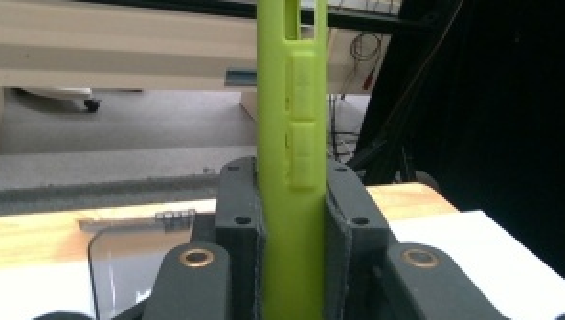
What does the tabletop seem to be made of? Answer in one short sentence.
It seems to be made of light-coloured wood.
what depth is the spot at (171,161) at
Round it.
Roughly 164 centimetres from the viewpoint.
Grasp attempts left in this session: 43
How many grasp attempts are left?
43 grasp attempts
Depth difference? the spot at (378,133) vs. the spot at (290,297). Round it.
155 centimetres more distance.
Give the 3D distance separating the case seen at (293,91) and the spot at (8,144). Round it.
Around 174 centimetres, point to point.
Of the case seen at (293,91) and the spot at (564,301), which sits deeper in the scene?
Farther: the spot at (564,301)
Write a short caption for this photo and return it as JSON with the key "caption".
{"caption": "A dark gripper holds a lime green object upright above a table"}
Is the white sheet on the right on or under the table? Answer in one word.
On
